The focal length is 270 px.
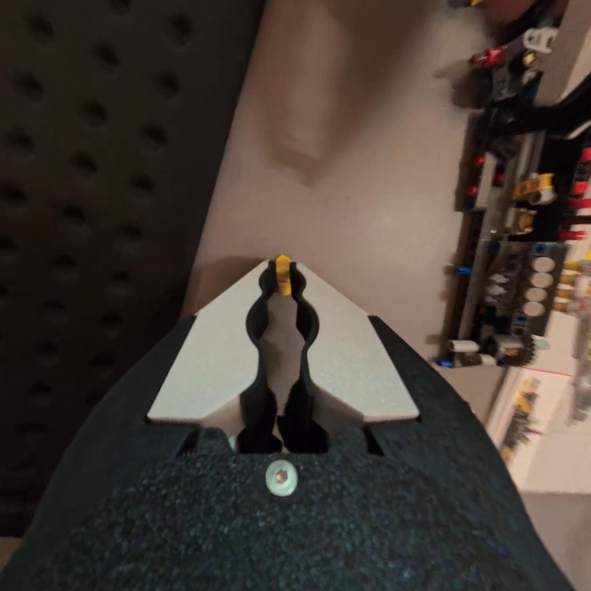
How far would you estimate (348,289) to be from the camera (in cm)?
16.9

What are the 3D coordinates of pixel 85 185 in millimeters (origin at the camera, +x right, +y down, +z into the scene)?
(-90, -47, 111)

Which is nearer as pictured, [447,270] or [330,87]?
[330,87]

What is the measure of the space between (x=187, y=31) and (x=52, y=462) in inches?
8.29

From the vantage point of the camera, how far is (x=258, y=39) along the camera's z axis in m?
0.130

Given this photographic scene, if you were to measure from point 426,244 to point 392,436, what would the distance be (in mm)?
142

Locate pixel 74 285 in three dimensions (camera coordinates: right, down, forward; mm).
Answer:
(-100, -5, 118)

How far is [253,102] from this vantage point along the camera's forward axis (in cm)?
13.5

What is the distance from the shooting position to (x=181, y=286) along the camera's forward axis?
141 mm

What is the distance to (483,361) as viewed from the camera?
175 mm

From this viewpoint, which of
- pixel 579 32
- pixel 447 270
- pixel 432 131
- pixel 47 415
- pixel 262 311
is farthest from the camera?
pixel 447 270

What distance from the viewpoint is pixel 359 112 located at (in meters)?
0.147

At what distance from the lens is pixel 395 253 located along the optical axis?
6.69 inches

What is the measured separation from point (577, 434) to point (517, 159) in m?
0.238

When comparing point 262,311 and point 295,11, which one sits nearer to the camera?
point 262,311

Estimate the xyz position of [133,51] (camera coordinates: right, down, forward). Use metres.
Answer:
(-0.065, -0.098, 0.105)

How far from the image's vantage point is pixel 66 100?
103mm

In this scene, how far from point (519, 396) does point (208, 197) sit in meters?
0.264

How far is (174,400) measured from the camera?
2.63 inches

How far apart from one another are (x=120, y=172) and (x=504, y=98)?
0.194 meters

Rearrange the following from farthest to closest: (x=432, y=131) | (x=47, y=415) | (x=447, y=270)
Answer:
(x=447, y=270) → (x=432, y=131) → (x=47, y=415)

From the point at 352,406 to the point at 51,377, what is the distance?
0.143 metres

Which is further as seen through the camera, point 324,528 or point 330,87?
point 330,87
